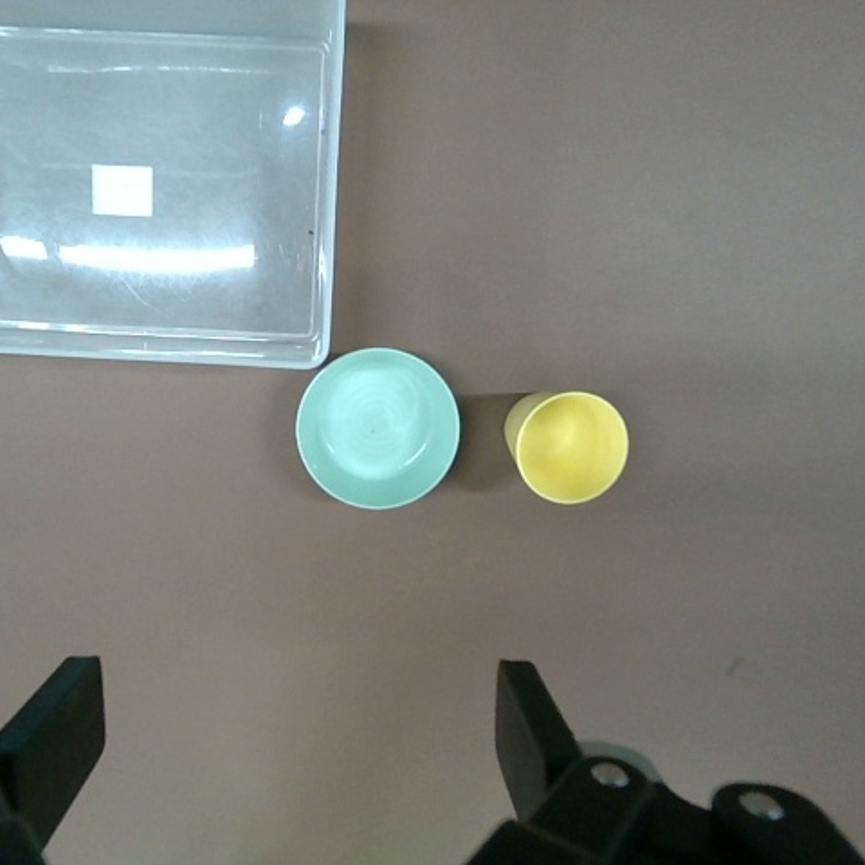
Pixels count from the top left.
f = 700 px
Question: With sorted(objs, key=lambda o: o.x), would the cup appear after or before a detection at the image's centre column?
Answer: After

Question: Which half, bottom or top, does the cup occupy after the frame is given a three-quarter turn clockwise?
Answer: Top

